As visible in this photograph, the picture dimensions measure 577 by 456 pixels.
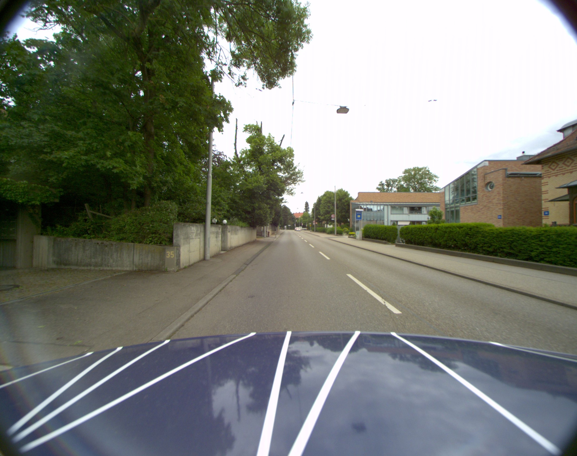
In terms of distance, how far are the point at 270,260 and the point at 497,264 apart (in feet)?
31.9

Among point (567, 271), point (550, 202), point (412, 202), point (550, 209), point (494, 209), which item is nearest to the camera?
point (567, 271)

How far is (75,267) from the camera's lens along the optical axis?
677 cm

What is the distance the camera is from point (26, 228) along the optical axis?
22.2ft

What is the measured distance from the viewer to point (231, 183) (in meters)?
18.1

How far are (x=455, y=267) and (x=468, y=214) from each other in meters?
18.6

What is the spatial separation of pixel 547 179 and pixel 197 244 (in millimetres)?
24119

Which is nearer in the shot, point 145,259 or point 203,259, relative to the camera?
point 145,259

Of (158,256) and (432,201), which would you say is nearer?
(158,256)

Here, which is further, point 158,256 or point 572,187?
point 572,187

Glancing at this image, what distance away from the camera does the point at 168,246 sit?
23.6 ft

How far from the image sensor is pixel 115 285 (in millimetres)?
5511

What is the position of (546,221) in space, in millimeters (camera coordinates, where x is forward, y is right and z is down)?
(14967, 19000, -657)

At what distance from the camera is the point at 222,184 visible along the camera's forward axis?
638 inches

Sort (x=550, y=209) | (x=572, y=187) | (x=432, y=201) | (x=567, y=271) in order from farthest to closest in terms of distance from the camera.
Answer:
(x=432, y=201) > (x=550, y=209) > (x=572, y=187) > (x=567, y=271)

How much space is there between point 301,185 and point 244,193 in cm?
601

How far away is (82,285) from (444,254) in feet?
49.4

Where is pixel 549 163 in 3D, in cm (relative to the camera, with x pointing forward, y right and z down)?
(1480, 1901, -484)

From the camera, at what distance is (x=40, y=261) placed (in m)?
6.85

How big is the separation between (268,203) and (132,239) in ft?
42.4

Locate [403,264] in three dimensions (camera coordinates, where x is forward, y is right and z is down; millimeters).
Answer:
(9211, 5153, 1568)

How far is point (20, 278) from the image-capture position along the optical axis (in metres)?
5.98

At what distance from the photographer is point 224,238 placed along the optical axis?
1250cm
